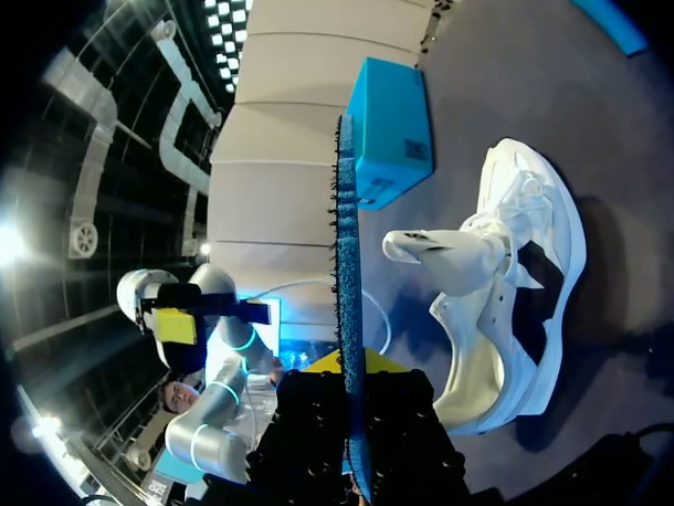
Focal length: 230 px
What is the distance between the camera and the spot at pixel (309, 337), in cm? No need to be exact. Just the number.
211

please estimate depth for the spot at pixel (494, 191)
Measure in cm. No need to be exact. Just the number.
17

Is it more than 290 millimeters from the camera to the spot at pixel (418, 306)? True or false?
True

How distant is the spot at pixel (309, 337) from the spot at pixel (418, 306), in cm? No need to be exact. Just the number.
185

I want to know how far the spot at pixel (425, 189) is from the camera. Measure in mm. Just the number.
431

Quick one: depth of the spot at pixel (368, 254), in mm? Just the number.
831

